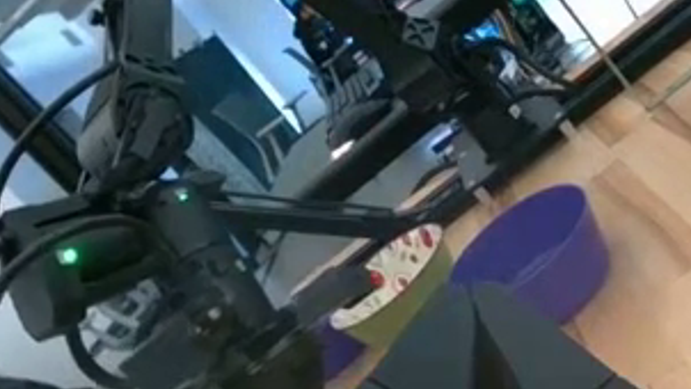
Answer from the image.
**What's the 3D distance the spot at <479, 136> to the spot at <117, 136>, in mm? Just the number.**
398

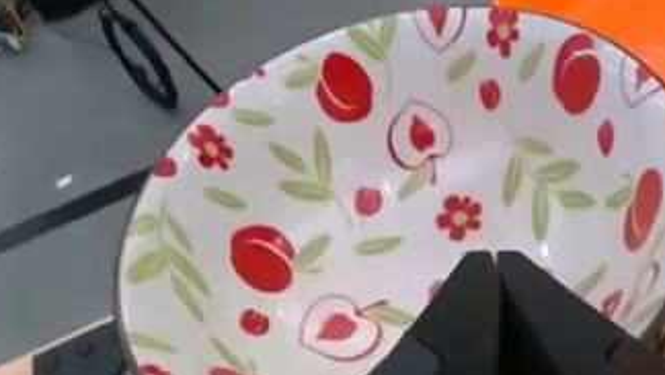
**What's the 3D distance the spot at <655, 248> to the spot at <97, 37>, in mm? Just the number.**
2225

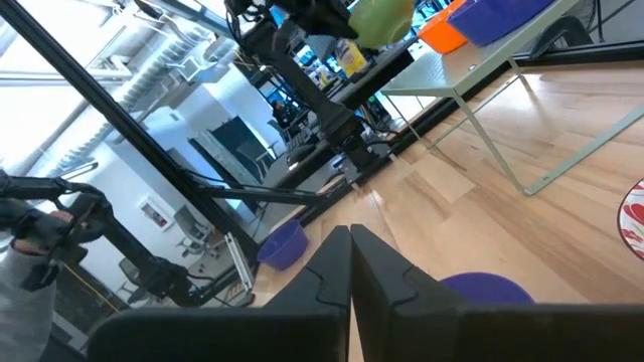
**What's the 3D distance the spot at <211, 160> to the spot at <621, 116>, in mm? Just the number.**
4373

